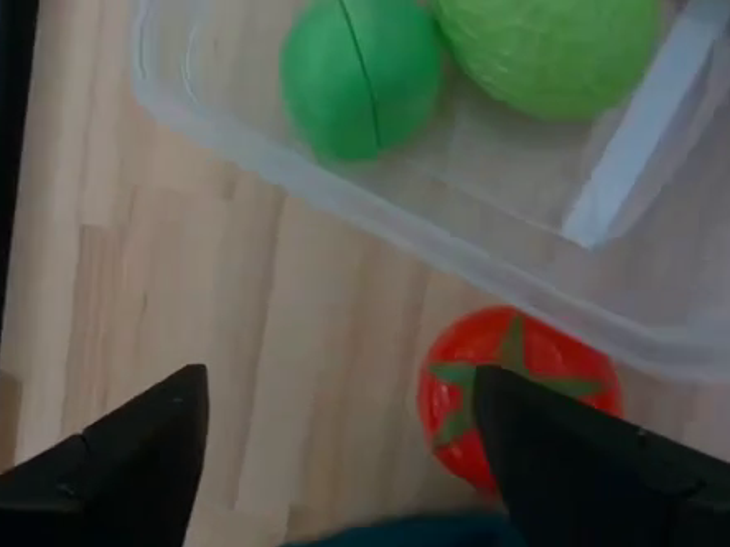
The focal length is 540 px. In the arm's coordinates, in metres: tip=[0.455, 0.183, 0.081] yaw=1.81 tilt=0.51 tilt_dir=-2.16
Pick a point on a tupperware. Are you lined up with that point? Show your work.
Tupperware: pixel (687, 282)
Going straight down, the gripper lands at: (407, 361)
Gap right in the image ~ 0.082 m
Gap up in the image ~ 0.025 m
Image right, in the arm's axes = (cos(yaw), sin(yaw)) = (cos(1.81), sin(1.81)) = (-0.237, 0.972)
Image up, in the arm's axes = (-sin(yaw), cos(yaw)) = (-0.972, -0.237)
Move = gap right * image right + gap up * image up = 0.082 * (-0.237, 0.972) + 0.025 * (-0.972, -0.237) = (-0.044, 0.074) m
Target = tip + move = (0.455, 0.183) + (-0.044, 0.074) = (0.411, 0.257) m
Distance to move = sqrt((-0.044)**2 + 0.074**2) = 0.086 m
Lined up (within 0.02 m)? 0.086 >= 0.02, so no
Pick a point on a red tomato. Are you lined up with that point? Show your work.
Red tomato: pixel (559, 359)
Going straight down, the gripper lands at: (407, 361)
Gap right in the image ~ 0.043 m
Gap up in the image ~ 0.005 m
Image right, in the arm's axes = (cos(yaw), sin(yaw)) = (cos(1.81), sin(1.81)) = (-0.237, 0.972)
Image up, in the arm's axes = (-sin(yaw), cos(yaw)) = (-0.972, -0.237)
Move = gap right * image right + gap up * image up = 0.043 * (-0.237, 0.972) + 0.005 * (-0.972, -0.237) = (-0.015, 0.041) m
Target = tip + move = (0.455, 0.183) + (-0.015, 0.041) = (0.440, 0.224) m
Distance to move = sqrt((-0.015)**2 + 0.041**2) = 0.044 m
Lined up (within 0.02 m)? 0.044 >= 0.02, so no
